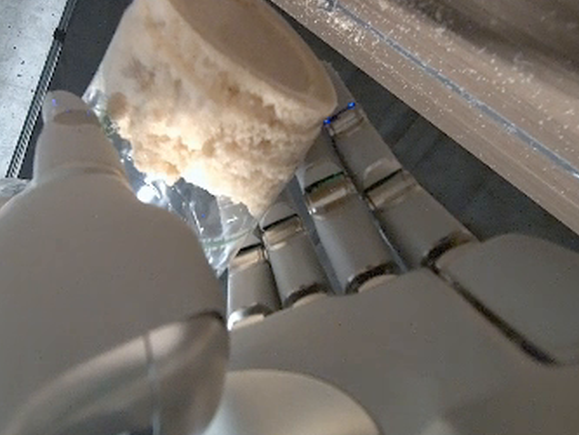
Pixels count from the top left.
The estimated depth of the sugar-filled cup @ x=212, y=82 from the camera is 0.091 meters.
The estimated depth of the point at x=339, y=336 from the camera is 0.064 meters.
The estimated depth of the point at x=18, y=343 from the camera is 0.043 meters.
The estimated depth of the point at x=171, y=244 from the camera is 0.054 meters.
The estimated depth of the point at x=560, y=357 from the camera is 0.058 meters.
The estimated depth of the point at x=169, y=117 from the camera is 0.095 meters.
